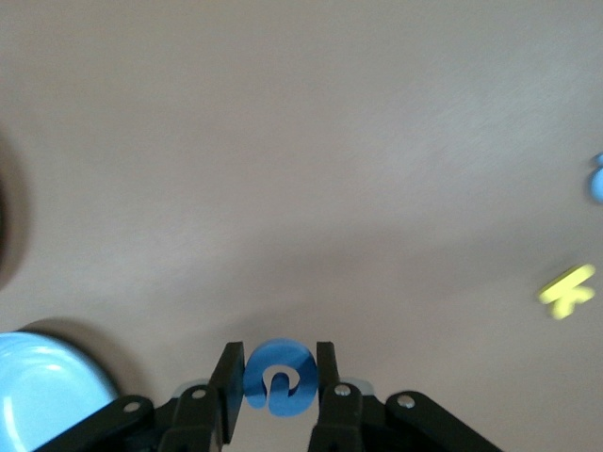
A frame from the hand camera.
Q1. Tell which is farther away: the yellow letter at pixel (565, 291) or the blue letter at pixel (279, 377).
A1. yellow letter

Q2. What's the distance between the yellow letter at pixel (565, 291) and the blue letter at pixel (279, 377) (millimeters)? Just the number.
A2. 210

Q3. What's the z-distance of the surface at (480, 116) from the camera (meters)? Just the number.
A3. 0.249

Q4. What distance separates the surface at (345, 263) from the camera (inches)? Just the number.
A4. 10.8

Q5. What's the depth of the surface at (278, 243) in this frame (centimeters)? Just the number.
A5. 28.3

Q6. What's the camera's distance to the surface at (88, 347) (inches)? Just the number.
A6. 12.7

